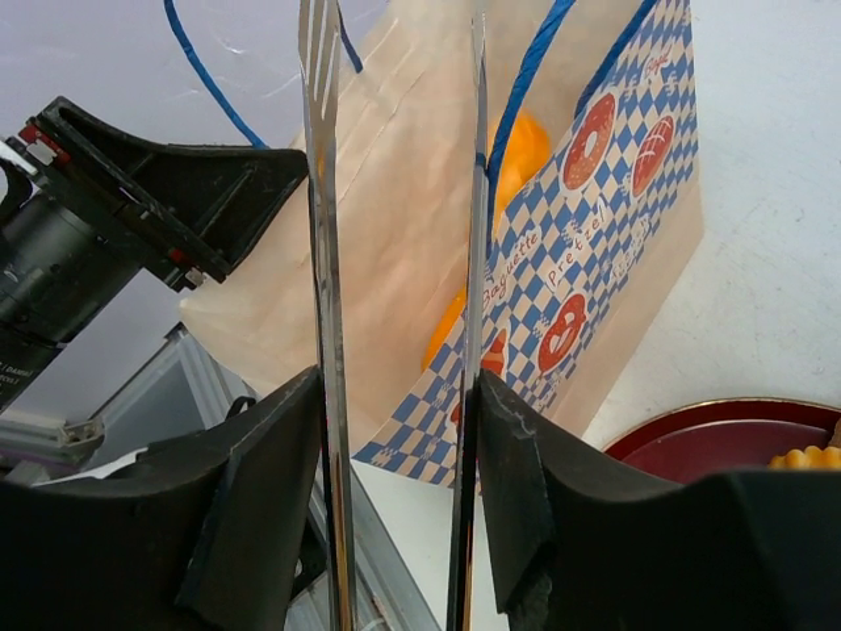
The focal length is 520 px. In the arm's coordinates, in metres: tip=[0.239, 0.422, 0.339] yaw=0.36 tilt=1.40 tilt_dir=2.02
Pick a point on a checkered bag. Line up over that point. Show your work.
Checkered bag: at (570, 239)
Going straight down, the gripper lands at: (594, 515)
Error right in the picture ≈ 0.041 m (as if seen from straight overhead; perspective puts the point's pixel left of the landing spot)
Error up in the picture ≈ 0.107 m
Picture right, in the arm's axes = (cos(yaw), sin(yaw)) = (cos(0.36), sin(0.36)) = (0.936, 0.352)
Picture up, in the arm's axes = (-sin(yaw), cos(yaw)) = (-0.352, 0.936)
Move = error right * picture right + error up * picture up = 0.041 * (0.936, 0.352) + 0.107 * (-0.352, 0.936) = (0.001, 0.115) m
Goal = tip + move = (0.239, 0.422) + (0.001, 0.115) = (0.240, 0.537) m
Distance to move = sqrt(0.001^2 + 0.115^2) = 0.115 m
Lined up to begin with (within 0.02 m)? 0.115 >= 0.02, so no
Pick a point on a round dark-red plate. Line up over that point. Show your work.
Round dark-red plate: at (690, 443)
Going straight down, the gripper lands at: (594, 515)
Error right in the picture ≈ 0.078 m
Error up in the picture ≈ 0.046 m
Picture right, in the arm's axes = (cos(yaw), sin(yaw)) = (cos(0.36), sin(0.36)) = (0.936, 0.352)
Picture up, in the arm's axes = (-sin(yaw), cos(yaw)) = (-0.352, 0.936)
Move = error right * picture right + error up * picture up = 0.078 * (0.936, 0.352) + 0.046 * (-0.352, 0.936) = (0.057, 0.071) m
Goal = tip + move = (0.239, 0.422) + (0.057, 0.071) = (0.296, 0.493) m
Distance to move = sqrt(0.057^2 + 0.071^2) = 0.091 m
Lined up to begin with (within 0.02 m)? 0.091 >= 0.02, so no
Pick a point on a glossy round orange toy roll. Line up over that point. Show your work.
Glossy round orange toy roll: at (530, 150)
Going straight down, the gripper lands at: (594, 515)
Error right in the picture ≈ 0.014 m (as if seen from straight overhead; perspective puts the point's pixel left of the landing spot)
Error up in the picture ≈ 0.248 m
Picture right, in the arm's axes = (cos(yaw), sin(yaw)) = (cos(0.36), sin(0.36)) = (0.936, 0.352)
Picture up, in the arm's axes = (-sin(yaw), cos(yaw)) = (-0.352, 0.936)
Move = error right * picture right + error up * picture up = 0.014 * (0.936, 0.352) + 0.248 * (-0.352, 0.936) = (-0.074, 0.237) m
Goal = tip + move = (0.239, 0.422) + (-0.074, 0.237) = (0.165, 0.659) m
Distance to move = sqrt((-0.074)^2 + 0.237^2) = 0.248 m
Lined up to begin with (within 0.02 m)? 0.248 >= 0.02, so no
